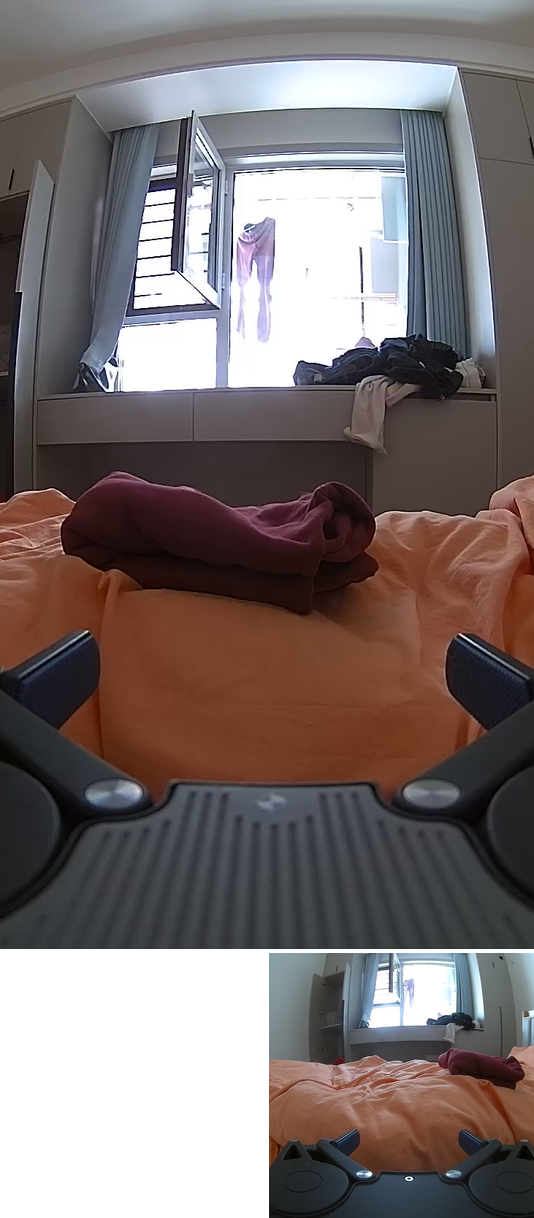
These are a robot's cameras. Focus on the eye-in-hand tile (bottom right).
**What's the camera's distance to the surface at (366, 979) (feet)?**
7.0ft

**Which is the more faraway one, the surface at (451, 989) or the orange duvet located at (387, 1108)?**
the surface at (451, 989)

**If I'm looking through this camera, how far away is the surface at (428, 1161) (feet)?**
0.5ft

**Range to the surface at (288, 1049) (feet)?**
4.8ft

